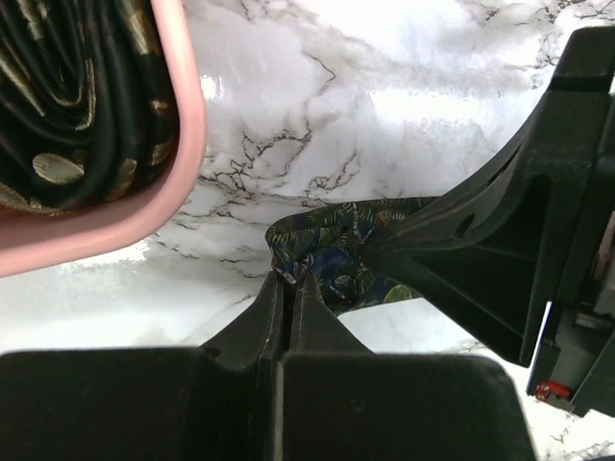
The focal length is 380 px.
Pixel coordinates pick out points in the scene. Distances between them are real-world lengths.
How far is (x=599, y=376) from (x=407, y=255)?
2.79 inches

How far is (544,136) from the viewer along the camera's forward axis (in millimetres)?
71

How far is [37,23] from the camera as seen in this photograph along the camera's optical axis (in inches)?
4.11

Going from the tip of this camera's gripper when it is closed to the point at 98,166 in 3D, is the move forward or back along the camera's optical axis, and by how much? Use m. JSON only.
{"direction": "back", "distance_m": 0.058}

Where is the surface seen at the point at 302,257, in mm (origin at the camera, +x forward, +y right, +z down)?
(141, -3, 9)

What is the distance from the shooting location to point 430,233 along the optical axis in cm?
13.0

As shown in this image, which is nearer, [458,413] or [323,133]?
[458,413]

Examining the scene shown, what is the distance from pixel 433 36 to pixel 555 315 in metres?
0.14

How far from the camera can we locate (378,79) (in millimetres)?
172

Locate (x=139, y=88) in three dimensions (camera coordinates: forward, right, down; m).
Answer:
(0.087, -0.039, -0.034)

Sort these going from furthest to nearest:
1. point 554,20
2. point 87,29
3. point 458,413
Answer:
point 554,20 > point 87,29 > point 458,413

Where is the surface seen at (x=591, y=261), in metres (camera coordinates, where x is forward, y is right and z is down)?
(0.079, 0.060, 0.006)

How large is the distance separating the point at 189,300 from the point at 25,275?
6.8cm

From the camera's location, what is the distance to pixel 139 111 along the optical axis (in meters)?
0.09

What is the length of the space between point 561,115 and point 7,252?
0.374 ft

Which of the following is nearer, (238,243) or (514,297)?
(514,297)

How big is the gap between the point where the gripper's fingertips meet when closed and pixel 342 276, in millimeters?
30

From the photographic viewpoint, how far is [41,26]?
0.345ft

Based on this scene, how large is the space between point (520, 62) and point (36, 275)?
0.25 meters

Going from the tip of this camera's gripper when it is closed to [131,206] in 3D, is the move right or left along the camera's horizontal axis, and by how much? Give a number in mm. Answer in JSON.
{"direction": "left", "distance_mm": 36}

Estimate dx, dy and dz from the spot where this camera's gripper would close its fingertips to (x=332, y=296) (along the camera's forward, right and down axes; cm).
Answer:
(1.6, 1.6, 0.8)

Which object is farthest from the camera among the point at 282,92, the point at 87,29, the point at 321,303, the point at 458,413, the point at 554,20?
the point at 554,20

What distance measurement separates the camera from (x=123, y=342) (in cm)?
17.4

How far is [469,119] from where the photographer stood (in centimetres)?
18.9

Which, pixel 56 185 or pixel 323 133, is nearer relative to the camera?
pixel 56 185

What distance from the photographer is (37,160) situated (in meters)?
0.10

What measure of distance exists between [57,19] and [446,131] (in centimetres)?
16.2
